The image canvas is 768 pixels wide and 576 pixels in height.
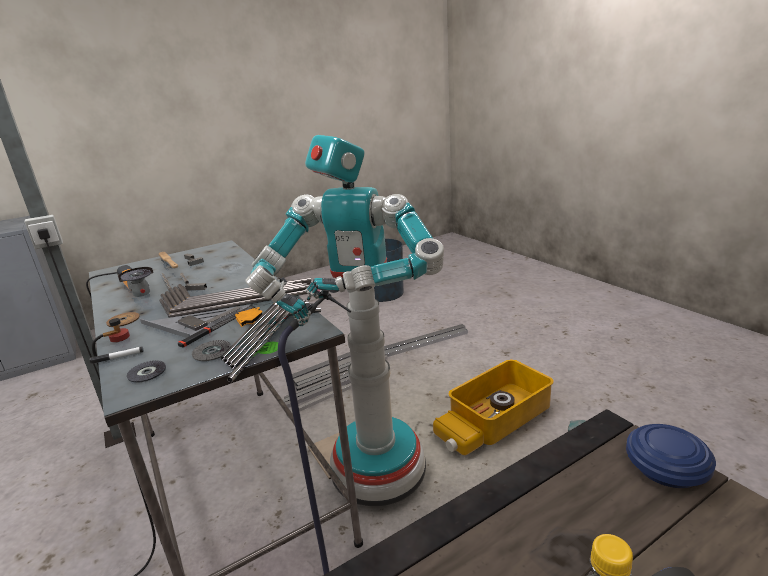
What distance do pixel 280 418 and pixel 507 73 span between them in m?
3.23

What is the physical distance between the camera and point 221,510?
195.5 centimetres

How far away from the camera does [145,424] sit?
2168mm

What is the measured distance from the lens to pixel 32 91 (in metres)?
3.03

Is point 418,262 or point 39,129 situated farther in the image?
point 39,129

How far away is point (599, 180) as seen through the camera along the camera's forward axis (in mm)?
3495

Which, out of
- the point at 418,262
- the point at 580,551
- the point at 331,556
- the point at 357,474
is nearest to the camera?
the point at 580,551

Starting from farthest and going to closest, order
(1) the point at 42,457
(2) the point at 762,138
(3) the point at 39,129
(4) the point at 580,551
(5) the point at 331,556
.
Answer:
(3) the point at 39,129 → (2) the point at 762,138 → (1) the point at 42,457 → (5) the point at 331,556 → (4) the point at 580,551

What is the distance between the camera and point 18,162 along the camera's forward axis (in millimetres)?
1890

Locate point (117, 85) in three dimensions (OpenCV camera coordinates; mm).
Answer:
(-1791, -1361, 3251)

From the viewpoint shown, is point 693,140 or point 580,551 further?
point 693,140

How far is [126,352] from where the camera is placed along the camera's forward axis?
1.37m

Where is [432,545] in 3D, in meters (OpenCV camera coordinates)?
(0.067, 0.354, 0.666)

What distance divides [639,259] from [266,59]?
10.208ft

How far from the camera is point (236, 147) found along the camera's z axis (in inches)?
148.29

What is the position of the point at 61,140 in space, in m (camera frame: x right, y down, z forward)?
(-2.122, -0.971, 3.183)

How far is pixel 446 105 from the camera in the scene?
4649 millimetres

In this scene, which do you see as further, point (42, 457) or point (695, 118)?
point (695, 118)

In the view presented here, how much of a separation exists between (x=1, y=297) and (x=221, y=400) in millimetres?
1524

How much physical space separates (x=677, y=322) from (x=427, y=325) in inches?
61.89

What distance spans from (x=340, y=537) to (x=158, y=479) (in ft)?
2.39

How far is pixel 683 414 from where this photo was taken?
226.5cm

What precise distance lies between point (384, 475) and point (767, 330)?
2471mm
